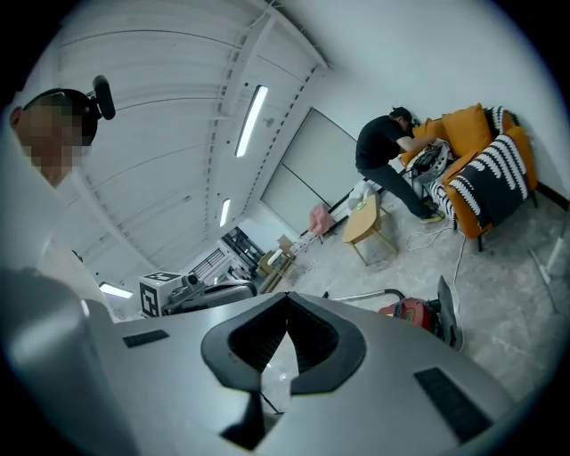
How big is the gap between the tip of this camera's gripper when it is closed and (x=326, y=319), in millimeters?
52

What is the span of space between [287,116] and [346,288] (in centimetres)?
386.3

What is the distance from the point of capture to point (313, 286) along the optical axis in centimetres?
229.0

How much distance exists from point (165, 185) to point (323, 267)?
3.150 metres

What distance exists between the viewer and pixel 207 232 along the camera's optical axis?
4.187 metres

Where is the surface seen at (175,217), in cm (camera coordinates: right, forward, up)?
(-227.2, 234.0, 24.0)

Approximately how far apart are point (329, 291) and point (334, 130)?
3.405 metres

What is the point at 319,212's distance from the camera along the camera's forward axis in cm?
378.6

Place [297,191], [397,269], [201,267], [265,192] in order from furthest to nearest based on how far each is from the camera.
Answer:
[201,267] → [265,192] → [297,191] → [397,269]

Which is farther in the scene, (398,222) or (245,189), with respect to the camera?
(245,189)

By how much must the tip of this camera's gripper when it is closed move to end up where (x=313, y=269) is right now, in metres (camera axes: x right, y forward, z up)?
(0.637, 2.814, -0.846)

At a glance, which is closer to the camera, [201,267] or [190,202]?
[190,202]

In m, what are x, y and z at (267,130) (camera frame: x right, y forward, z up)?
(-0.405, 2.748, 2.326)

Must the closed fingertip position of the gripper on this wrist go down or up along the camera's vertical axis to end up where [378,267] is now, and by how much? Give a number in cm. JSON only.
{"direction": "down", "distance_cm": 37.5}

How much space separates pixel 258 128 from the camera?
246.5 cm

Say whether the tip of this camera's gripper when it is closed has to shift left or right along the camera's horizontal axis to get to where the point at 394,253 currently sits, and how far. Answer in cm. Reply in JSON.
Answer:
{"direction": "right", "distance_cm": 121.1}

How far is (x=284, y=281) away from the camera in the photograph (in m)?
3.856

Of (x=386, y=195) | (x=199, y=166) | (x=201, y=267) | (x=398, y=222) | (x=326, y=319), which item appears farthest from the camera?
(x=201, y=267)

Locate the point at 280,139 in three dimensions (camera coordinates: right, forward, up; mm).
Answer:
(-130, 3277, 2450)

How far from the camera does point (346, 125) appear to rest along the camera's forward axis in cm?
235.9

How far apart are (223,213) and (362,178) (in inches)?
144.98

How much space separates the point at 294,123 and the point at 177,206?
3279mm

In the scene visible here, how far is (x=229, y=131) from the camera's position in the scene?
1.743 m

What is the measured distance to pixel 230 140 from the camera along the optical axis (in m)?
2.112

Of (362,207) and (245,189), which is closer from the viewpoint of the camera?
(362,207)

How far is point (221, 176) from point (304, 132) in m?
2.356

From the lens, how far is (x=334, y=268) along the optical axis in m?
2.159
